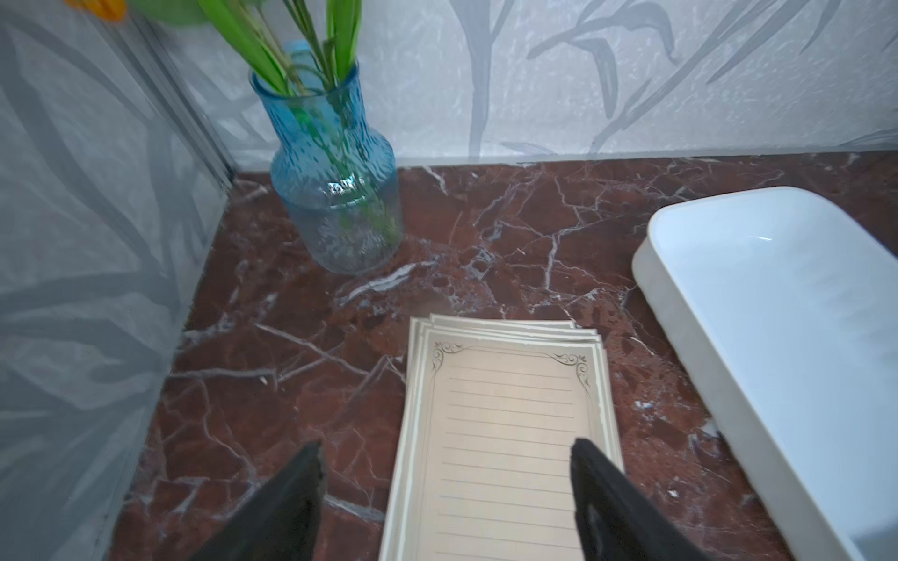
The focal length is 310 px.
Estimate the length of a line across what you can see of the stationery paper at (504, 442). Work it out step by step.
True size ≈ 20.4 cm
Edges: (400, 437), (619, 448)
Size in the image = sqrt((619 - 400)^2 + (448 - 437)^2) = 219 px
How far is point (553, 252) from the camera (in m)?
0.407
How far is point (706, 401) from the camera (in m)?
0.310
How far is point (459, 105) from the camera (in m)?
0.449
